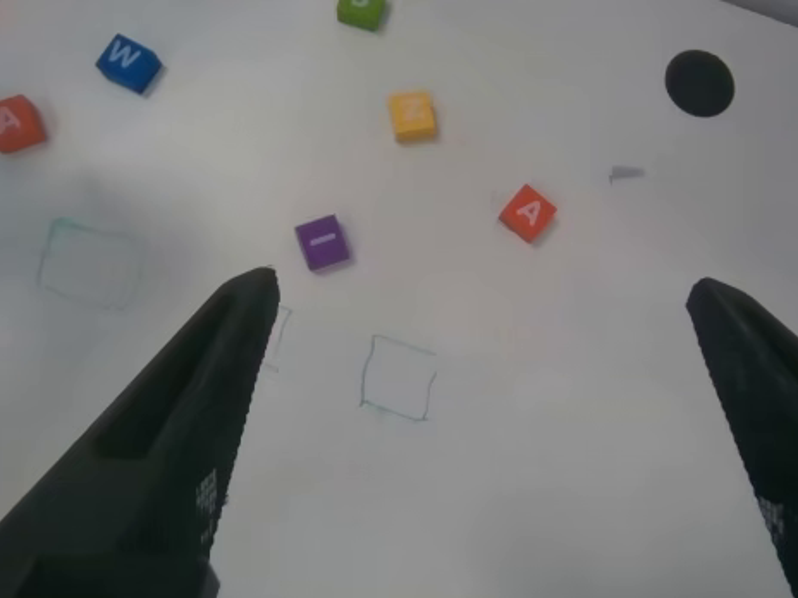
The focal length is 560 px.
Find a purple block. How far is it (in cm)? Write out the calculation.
Position in the image: (324, 243)
Edge pixels: (315, 220), (330, 265)
Size in pixels = sqrt((330 - 315)^2 + (265 - 220)^2) = 47 px
Physical size: about 3.3 cm
Depth = focal length * physical size / size in pixels = 560 * 3.3 / 47 = 39.3 cm
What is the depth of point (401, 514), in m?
0.377
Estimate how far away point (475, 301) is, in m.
0.405
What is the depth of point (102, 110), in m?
0.399
